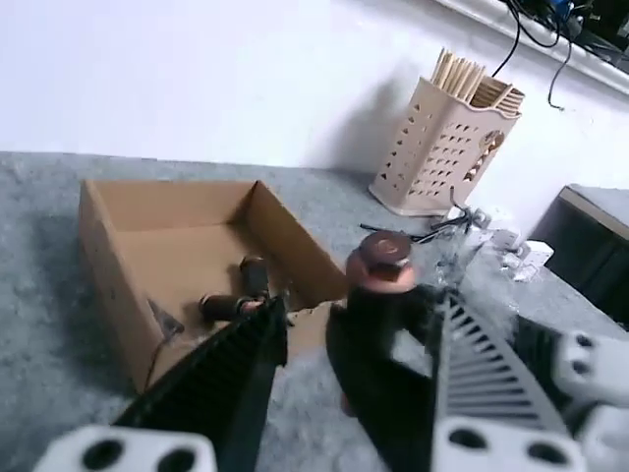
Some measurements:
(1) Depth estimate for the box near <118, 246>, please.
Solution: about 28 centimeters
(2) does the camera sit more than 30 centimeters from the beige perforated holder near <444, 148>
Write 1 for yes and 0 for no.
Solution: 1
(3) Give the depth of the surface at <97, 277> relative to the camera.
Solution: about 30 centimeters
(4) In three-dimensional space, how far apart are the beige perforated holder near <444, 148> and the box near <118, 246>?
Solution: about 42 centimeters
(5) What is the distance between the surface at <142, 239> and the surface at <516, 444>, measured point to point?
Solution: about 34 centimeters
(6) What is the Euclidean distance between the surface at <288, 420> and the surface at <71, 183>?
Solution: about 29 centimeters
